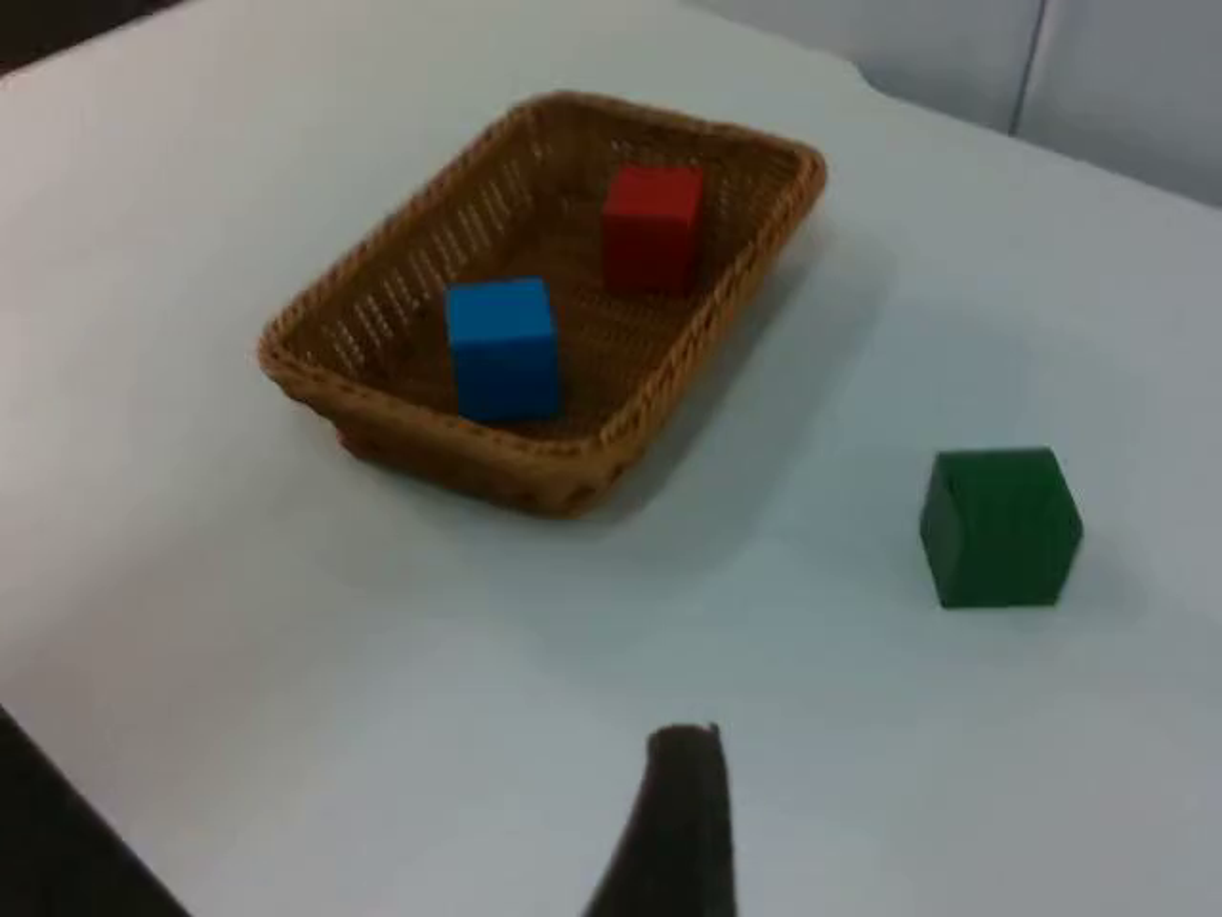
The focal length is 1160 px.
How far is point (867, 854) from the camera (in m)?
0.424
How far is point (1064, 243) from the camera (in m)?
0.689
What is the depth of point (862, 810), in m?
0.437
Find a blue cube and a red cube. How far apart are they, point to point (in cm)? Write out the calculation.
Blue cube: pixel (503, 329), depth: about 54.7 cm
Red cube: pixel (652, 209), depth: about 61.9 cm
Difference in the image plane: about 10.4 cm
Depth difference = 61.9 - 54.7 = 7.2 cm
Total distance = sqrt(difference in the image plane^2 + depth difference^2) = sqrt(10.4^2 + 7.2^2) = 12.6 cm
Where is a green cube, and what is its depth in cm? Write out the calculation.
Position in the image: (999, 520)
Opposite edges: (921, 531), (1081, 524)
Apparent size = sqrt((1081 - 921)^2 + (531 - 524)^2) = 160 px
Actual size: about 6.9 cm
Depth = focal length * actual size / apparent size = 1160 * 6.9 / 160 = 50.0 cm
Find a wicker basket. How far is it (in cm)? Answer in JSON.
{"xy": [354, 348], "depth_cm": 59.2}
